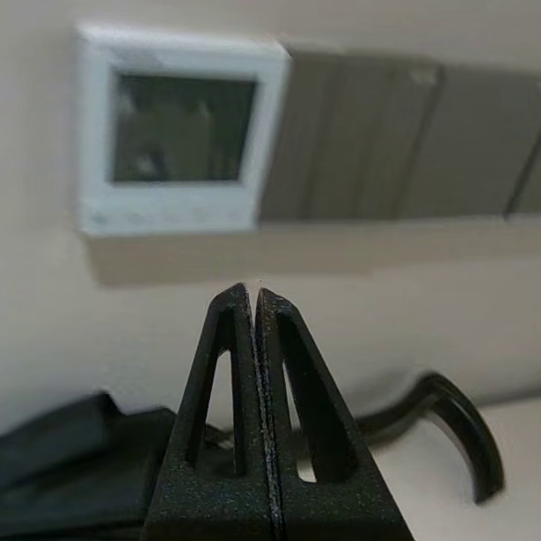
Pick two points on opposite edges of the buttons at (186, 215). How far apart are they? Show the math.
Physical span ≈ 8.2 cm
Opposite edges: (83, 219), (253, 214)
Span in the image = √((253 − 83)² + (219 − 214)²) = 170 px
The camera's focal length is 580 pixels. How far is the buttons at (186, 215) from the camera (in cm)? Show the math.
Distance from the camera = focal length × physical span ÷ span in the image = 580 × 8.2 ÷ 170 = 28.0 cm
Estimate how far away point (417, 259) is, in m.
0.37
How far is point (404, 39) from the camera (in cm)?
26.7
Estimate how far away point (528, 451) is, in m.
0.44
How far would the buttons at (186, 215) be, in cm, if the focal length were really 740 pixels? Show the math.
Distance from the camera = focal length × physical span ÷ span in the image = 740 × 8.2 ÷ 170 = 35.7 cm
